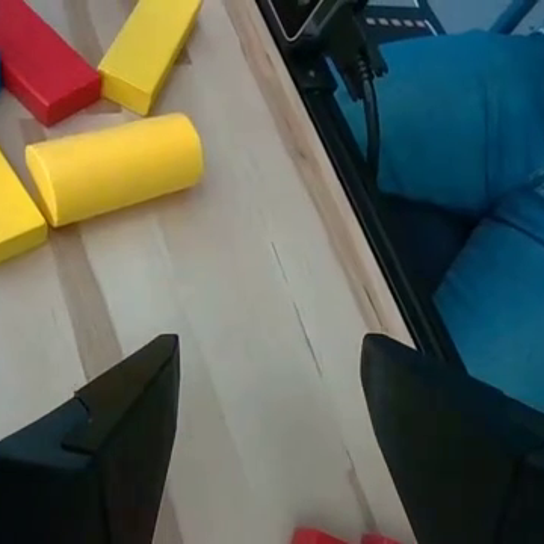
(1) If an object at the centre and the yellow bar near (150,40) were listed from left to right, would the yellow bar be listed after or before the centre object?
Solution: before
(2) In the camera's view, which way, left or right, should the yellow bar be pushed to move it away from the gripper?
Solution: left
